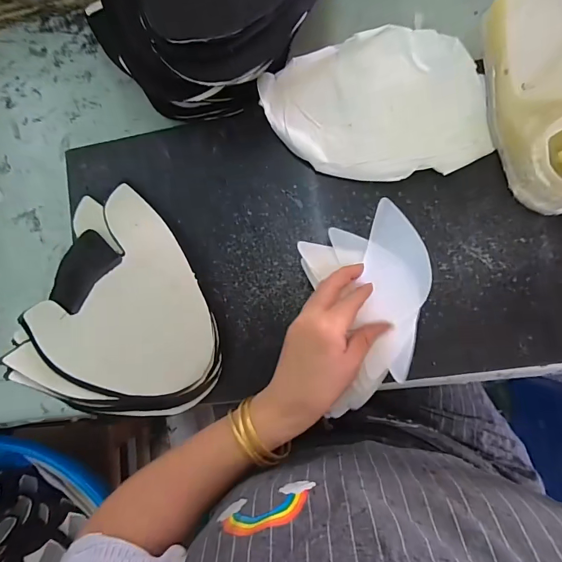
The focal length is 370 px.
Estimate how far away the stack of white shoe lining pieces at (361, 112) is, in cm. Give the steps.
Opposite edges: (259, 103), (486, 103)
Real size ≈ 22.5 cm
Apparent size = 486 - 259 = 227 px
Distance from the camera = focal length · real size / apparent size = 370 · 22.5 / 227 = 36.7 cm
